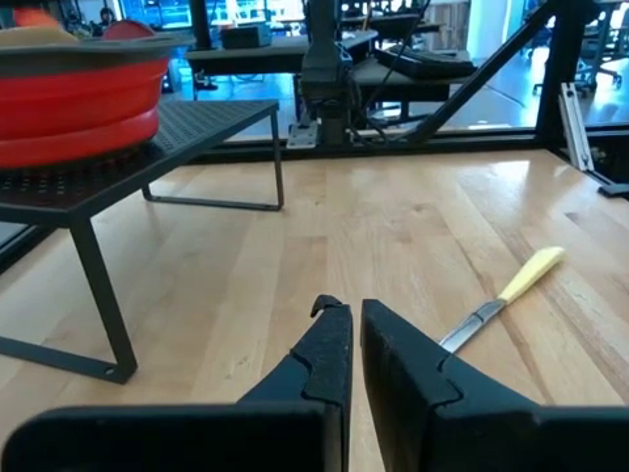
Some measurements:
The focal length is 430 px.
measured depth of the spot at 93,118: 277 millimetres
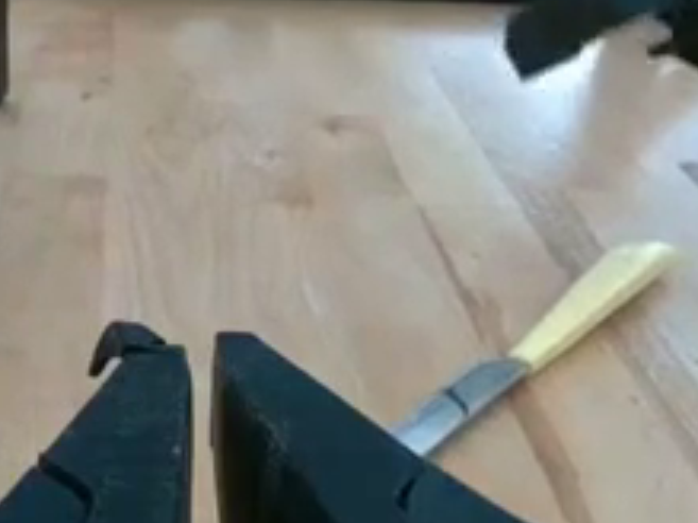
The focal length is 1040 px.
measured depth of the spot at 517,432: 361 millimetres
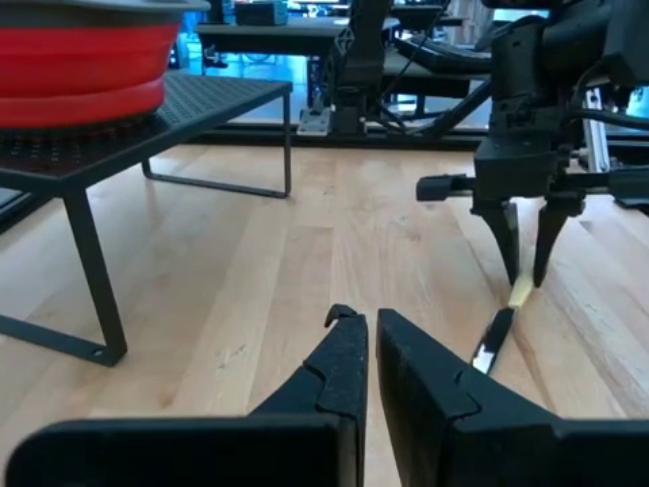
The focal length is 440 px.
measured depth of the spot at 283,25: 1205 millimetres
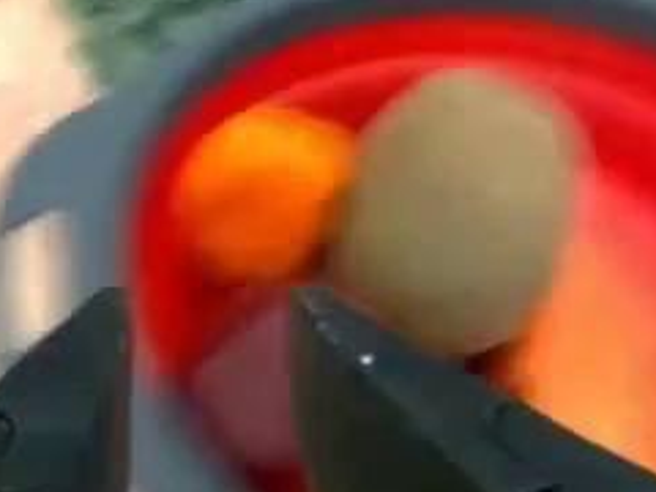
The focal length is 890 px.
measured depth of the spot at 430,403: 78 millimetres
